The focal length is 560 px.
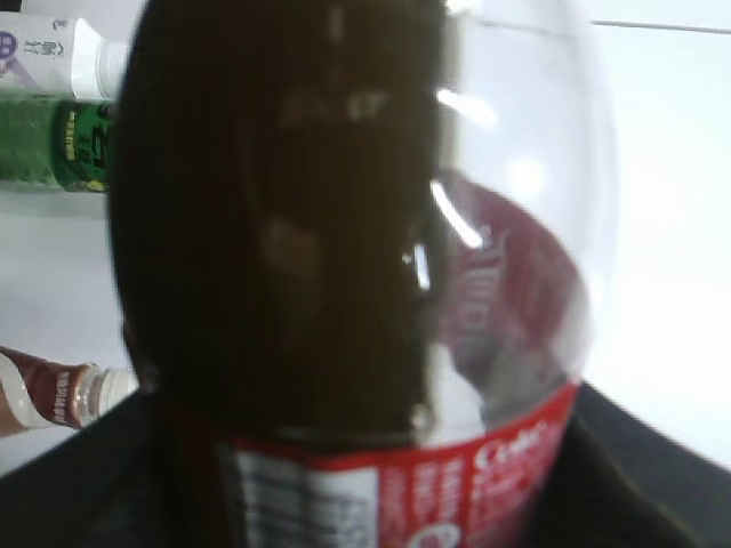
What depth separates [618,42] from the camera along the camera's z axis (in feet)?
1.613

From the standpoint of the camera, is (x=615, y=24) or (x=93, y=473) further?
(x=615, y=24)

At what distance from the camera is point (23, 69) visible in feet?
1.287

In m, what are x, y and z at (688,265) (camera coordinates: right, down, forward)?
(0.275, 0.010, 0.486)

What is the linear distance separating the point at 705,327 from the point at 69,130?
516 mm

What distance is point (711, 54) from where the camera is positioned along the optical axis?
1.627 ft

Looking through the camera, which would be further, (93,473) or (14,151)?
(14,151)

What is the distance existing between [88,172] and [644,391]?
46.1 cm

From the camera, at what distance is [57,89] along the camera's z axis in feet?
1.298

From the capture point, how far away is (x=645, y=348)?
47.9 cm

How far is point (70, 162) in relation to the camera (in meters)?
0.367

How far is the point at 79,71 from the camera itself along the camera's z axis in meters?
0.401

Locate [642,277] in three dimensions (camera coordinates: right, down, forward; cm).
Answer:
(23.4, 2.1, 48.1)

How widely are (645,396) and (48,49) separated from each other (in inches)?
21.05

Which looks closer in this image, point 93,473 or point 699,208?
point 93,473

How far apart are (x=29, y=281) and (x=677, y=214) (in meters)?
0.535

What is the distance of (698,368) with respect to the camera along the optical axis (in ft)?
1.579
